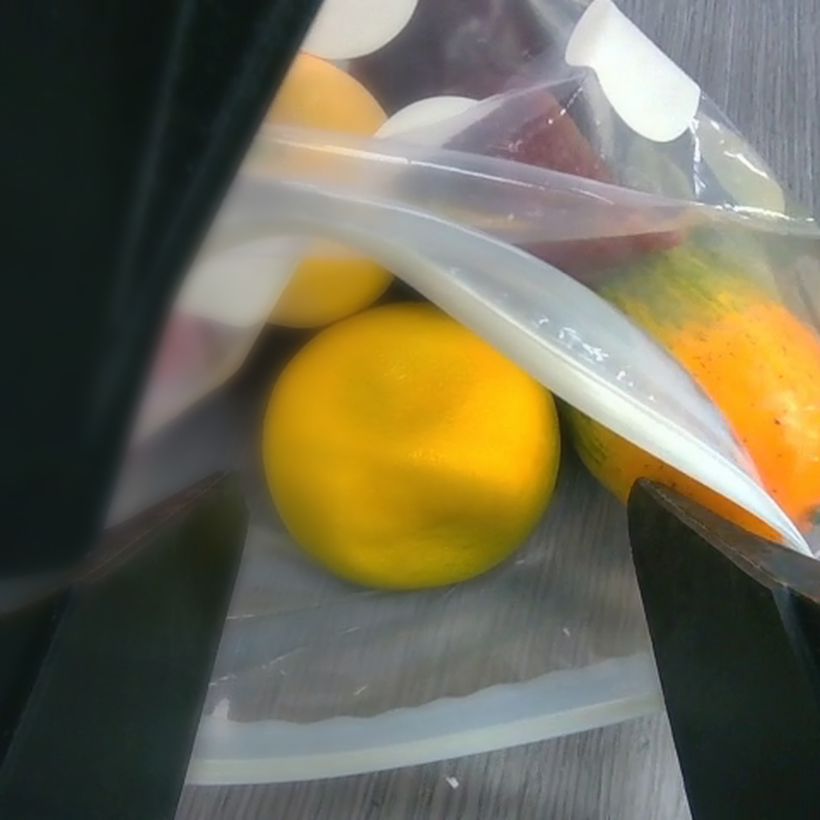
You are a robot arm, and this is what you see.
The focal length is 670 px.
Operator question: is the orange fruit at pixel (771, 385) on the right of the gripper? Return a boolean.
True

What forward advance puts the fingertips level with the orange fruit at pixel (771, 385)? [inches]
Approx. 0.7 inches.

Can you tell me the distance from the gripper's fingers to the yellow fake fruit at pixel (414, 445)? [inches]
Approx. 0.4 inches.

